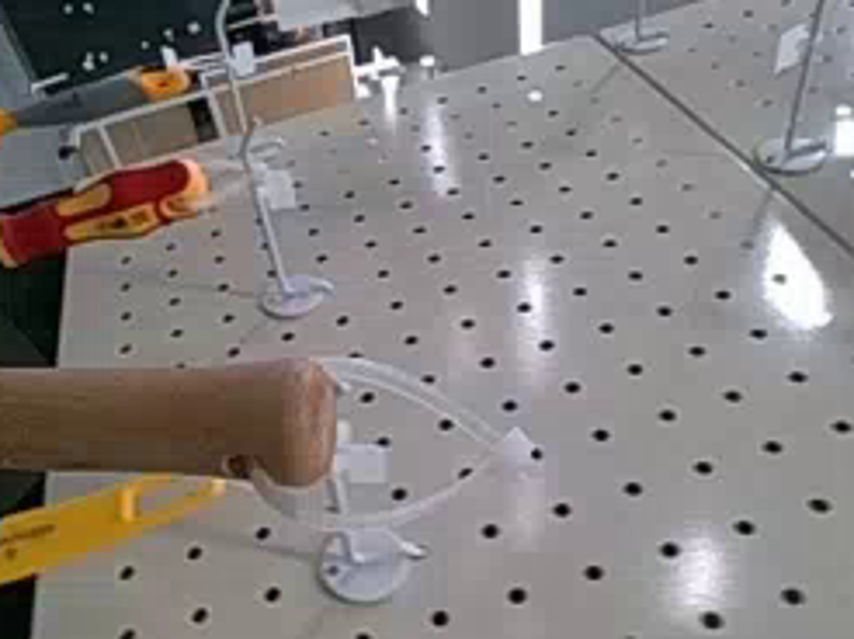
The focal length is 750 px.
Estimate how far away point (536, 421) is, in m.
0.320
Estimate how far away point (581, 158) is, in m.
0.448
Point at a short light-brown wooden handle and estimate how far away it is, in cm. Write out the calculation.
Location: (29, 421)
Opposite edges: (65, 369), (65, 467)
Span in the image = 467 − 369 = 98 px
Actual span ≈ 1.5 cm
Depth = focal length × actual span ÷ span in the image = 750 × 1.5 ÷ 98 = 11.5 cm
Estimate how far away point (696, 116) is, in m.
0.459
